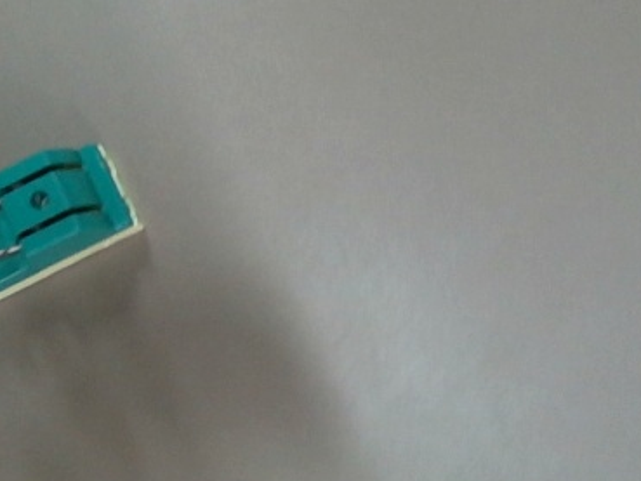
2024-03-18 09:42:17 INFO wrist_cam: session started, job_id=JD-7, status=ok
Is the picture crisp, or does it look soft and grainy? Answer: It looks rather soft and grainy, without crisp detail.
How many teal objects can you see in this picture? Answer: There is one teal object in the picture.
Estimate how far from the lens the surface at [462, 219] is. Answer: 34.4 centimetres
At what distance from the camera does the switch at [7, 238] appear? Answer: 30.2 centimetres
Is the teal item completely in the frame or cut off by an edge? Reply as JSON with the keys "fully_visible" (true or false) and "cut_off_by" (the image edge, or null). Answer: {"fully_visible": false, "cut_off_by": "left"}
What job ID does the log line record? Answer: JD-7
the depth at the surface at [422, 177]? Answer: 34.6 centimetres
